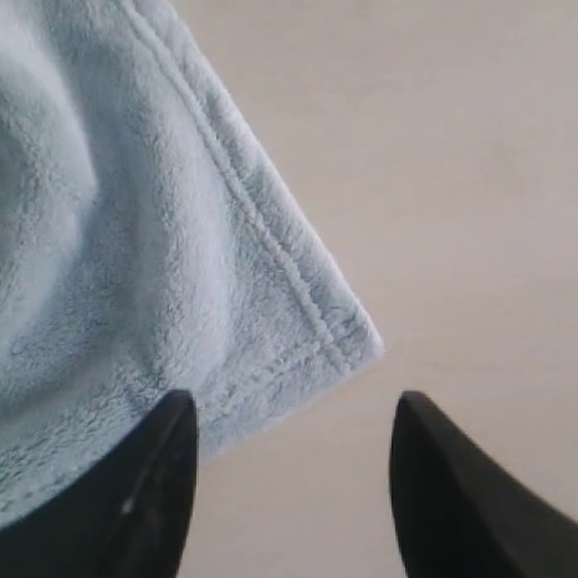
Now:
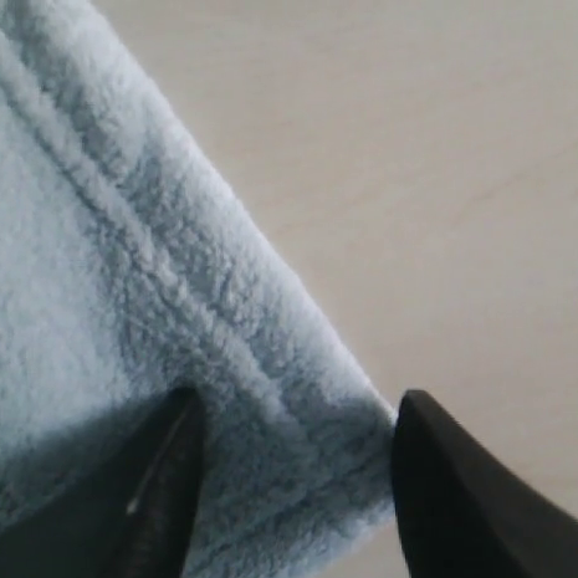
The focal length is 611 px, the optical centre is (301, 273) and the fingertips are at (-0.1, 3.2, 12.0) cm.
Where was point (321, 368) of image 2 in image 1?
[329, 278]
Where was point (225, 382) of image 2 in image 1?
[284, 281]
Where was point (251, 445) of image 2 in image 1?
[295, 318]
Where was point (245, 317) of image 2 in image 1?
[295, 249]
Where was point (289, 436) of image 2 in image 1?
[313, 314]
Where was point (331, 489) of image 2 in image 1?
[332, 345]
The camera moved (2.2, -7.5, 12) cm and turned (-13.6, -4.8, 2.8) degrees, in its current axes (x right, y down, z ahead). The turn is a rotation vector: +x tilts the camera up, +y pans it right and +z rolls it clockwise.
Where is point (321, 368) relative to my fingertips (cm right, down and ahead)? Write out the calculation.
Same point in image 1: (329, 278)
Lens distortion: small
Without the rotation = (329, 278) rotated by (13.6, 4.8, -2.8) degrees = (379, 127)
Shift in y = 127 - 368 = -241 px
Pixels from centre = 127 - 273 = -146 px
Depth = (focal length * move down - pixels from centre * move ahead) / shift = (611 * (-7.5) - (-146) * 12) / (-241) = (-4582.5 - (-1752)) / (-241) = -2830.5 / (-241) = 11.7 cm
Right of the camera = (x - centre x) * depth / focal length = (321 - 301) * 11.7 / 611 = 0.4 cm
Down from the camera = (y - centre y) * depth / focal length = (368 - 273) * 11.7 / 611 = 1.8 cm
From the fingertips = (right, down, depth) - fingertips = (0.4, 1.8, 11.7) - (-0.1, 3.2, 12.0) = (0.5, -1.4, -0.3) cm
Between the fingers? maybe
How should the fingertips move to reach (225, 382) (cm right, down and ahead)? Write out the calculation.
Same point in image 1: (284, 281)
Lens distortion: small
Without the rotation = (284, 281) rotated by (13.6, 4.8, -2.8) degrees = (332, 133)
Shift in y = 133 - 382 = -249 px
Pixels from centre = 133 - 273 = -140 px
Depth = (focal length * move down - pixels from centre * move ahead) / shift = (611 * (-7.5) - (-140) * 12) / (-249) = (-4582.5 - (-1680)) / (-249) = -2902.5 / (-249) = 11.7 cm
Right of the camera = (x - centre x) * depth / focal length = (225 - 301) * 11.7 / 611 = -1.5 cm
Down from the camera = (y - centre y) * depth / focal length = (382 - 273) * 11.7 / 611 = 2.1 cm
From the fingertips = (right, down, depth) - fingertips = (-1.5, 2.1, 11.7) - (-0.1, 3.2, 12.0) = (-1.4, -1.1, -0.3) cm
Between the fingers? maybe
